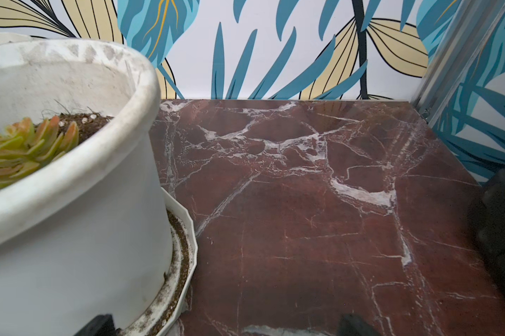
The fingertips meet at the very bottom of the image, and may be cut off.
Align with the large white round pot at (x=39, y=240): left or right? Left
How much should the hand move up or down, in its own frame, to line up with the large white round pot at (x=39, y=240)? Up by 36 mm
